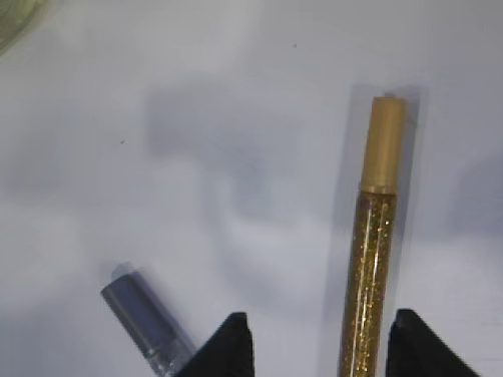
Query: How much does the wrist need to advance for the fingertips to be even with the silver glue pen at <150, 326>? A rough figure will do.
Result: 6 centimeters.
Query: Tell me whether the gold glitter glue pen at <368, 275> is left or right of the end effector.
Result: Right.
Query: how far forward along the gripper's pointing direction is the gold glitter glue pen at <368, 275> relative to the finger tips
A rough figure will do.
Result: 5 centimeters.
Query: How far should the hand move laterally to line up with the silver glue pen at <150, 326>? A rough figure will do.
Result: 6 centimeters to the left.
